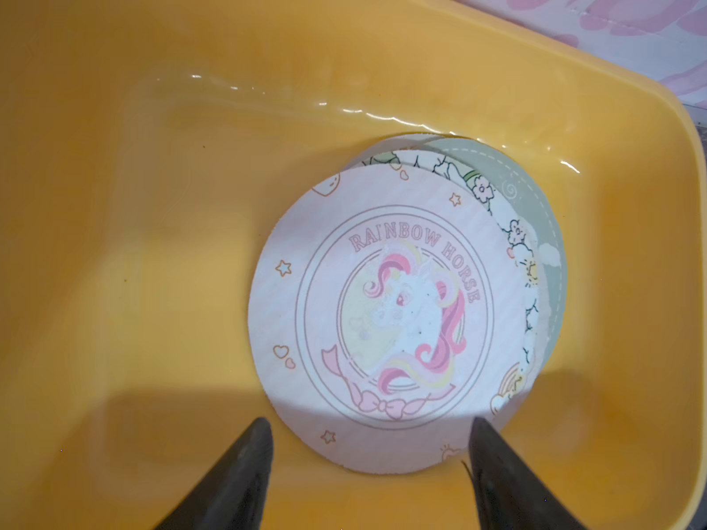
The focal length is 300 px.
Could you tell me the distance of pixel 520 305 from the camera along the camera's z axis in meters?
0.199

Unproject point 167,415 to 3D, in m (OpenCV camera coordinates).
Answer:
(-0.097, 0.074, 0.162)

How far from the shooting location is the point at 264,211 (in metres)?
0.176

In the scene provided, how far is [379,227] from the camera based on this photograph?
178 millimetres

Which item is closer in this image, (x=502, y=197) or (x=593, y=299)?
(x=502, y=197)

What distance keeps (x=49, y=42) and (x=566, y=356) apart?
332mm

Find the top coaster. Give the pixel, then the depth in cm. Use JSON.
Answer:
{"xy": [382, 321], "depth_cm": 17.4}

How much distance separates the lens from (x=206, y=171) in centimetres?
16.9

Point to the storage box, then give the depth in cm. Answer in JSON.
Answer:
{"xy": [92, 137], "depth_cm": 13.8}

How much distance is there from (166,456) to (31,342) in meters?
0.082

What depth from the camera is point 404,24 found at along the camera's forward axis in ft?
0.454

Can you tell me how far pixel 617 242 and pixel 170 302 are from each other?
0.303 meters

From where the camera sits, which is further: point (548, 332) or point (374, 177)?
point (548, 332)

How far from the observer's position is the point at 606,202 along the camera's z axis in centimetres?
22.0

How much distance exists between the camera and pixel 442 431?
0.602 feet

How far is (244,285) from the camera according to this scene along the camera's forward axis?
0.172m

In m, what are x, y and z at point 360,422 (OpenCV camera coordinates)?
(0.005, 0.086, 0.173)

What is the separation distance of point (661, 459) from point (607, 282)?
110mm

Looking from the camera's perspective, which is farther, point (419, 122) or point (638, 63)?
point (638, 63)
